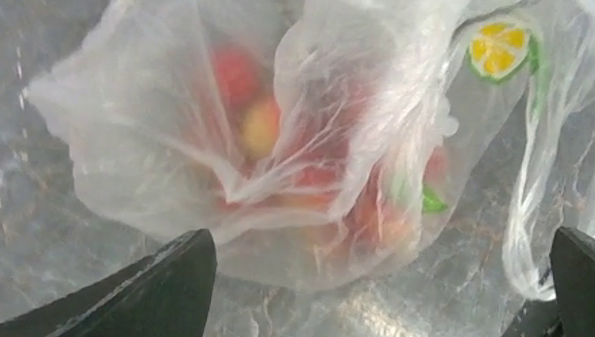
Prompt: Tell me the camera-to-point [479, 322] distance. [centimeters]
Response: 37.6 cm

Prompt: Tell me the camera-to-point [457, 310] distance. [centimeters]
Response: 37.7 cm

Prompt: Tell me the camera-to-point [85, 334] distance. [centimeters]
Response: 9.1 cm

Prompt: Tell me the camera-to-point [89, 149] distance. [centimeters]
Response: 27.1 cm

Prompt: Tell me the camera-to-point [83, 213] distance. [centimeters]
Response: 37.7 cm

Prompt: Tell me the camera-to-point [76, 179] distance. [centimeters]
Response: 27.6 cm

